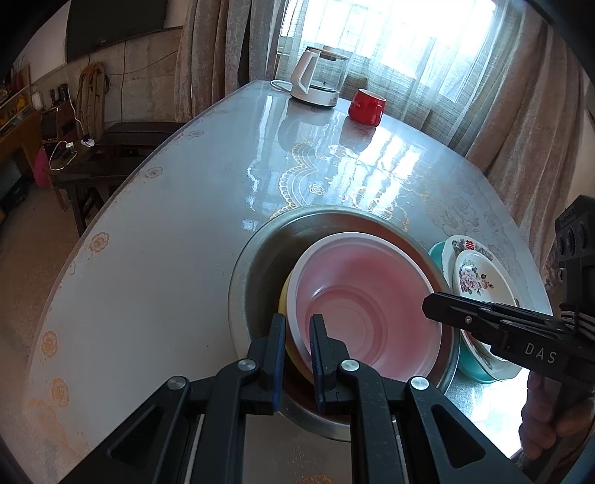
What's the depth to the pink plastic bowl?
17.7 centimetres
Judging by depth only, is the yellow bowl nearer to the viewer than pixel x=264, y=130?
yes
